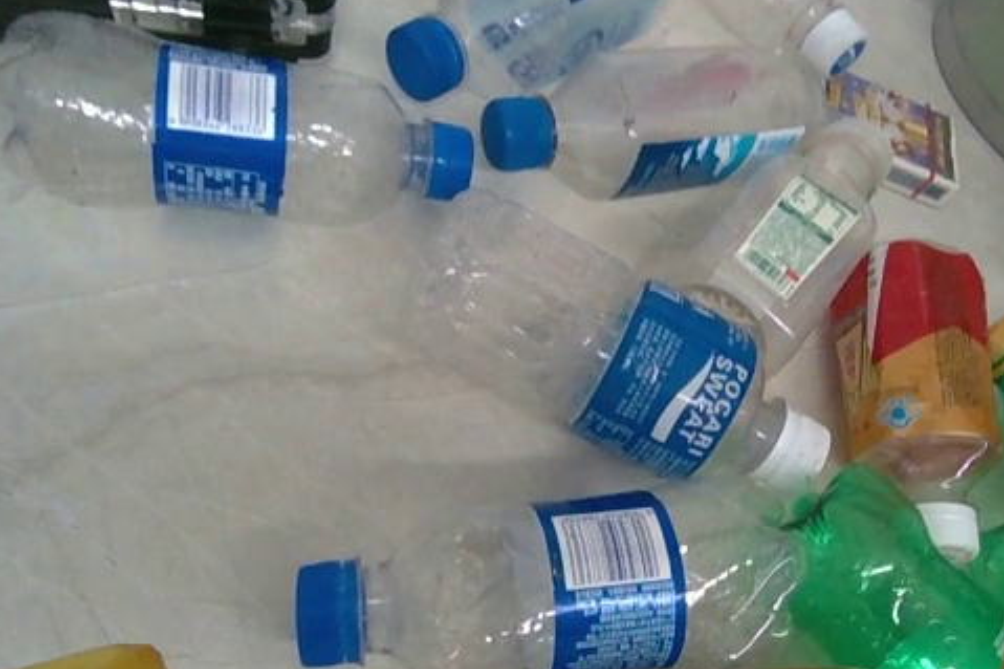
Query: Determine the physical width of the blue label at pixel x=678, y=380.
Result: 1.8 inches
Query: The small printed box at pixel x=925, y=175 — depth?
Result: 17.4 inches
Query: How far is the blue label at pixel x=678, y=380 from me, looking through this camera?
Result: 10.9 inches
